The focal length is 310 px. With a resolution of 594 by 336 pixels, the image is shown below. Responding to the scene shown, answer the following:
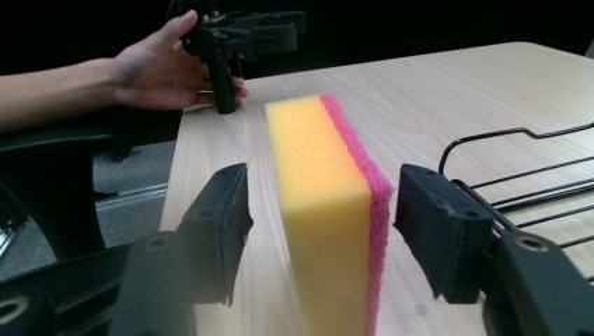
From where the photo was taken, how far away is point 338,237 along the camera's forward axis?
0.290 feet

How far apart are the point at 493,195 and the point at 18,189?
1.653 ft

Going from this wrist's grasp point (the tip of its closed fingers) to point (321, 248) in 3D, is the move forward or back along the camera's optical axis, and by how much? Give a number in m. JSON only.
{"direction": "back", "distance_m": 0.022}

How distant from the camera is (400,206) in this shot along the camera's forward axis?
98mm

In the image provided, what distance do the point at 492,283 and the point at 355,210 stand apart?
35 mm

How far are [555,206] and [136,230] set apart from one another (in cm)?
123.6

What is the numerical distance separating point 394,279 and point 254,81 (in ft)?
1.228

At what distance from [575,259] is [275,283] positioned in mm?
180

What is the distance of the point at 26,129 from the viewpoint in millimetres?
346

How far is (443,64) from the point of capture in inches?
18.56

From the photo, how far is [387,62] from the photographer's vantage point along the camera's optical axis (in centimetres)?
50.3

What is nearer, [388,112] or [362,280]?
[362,280]

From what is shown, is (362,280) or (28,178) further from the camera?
(28,178)

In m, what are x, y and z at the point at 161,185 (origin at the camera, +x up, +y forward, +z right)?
(-0.081, 1.360, -0.602)

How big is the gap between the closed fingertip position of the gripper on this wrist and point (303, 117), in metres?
0.029

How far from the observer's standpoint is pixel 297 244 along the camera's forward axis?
88 mm

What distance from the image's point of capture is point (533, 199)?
0.724 ft

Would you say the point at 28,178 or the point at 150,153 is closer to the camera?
the point at 28,178

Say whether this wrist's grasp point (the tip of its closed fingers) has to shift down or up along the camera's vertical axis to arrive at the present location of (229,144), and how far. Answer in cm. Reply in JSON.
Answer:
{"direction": "up", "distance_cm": 3.0}

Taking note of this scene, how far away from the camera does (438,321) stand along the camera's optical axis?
0.519 ft

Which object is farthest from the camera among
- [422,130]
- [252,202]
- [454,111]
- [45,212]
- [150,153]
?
[150,153]

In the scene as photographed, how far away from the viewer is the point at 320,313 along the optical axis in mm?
110

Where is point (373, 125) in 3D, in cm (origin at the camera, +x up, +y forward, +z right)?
(4.6, 33.3, 8.4)

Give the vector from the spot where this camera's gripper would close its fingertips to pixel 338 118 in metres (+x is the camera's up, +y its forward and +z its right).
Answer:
(0.026, 0.006, 0.007)

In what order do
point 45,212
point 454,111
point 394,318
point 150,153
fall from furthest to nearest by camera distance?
1. point 150,153
2. point 45,212
3. point 454,111
4. point 394,318

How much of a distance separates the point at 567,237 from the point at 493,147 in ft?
0.354

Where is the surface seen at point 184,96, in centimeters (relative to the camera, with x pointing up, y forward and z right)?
(8.9, 37.7, -13.9)
